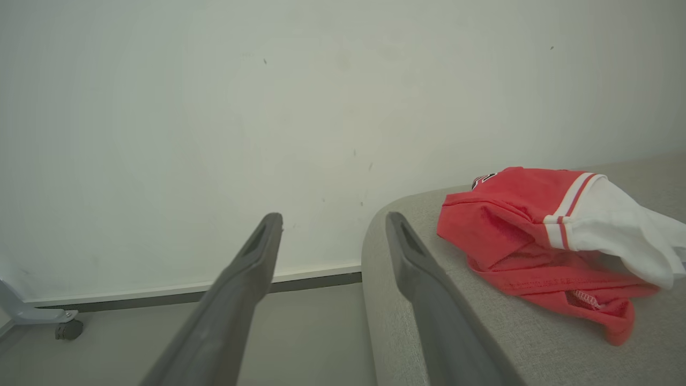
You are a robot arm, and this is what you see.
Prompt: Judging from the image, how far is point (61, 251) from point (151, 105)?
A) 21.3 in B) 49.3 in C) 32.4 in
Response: A

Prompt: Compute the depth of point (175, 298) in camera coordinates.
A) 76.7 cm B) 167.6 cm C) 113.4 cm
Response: A

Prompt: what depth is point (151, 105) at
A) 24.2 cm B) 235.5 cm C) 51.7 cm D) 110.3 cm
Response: C

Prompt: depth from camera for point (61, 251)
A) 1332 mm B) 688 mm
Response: B

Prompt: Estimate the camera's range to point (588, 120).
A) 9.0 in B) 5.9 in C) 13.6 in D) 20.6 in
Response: D

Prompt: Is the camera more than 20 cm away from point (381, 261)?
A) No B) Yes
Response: B

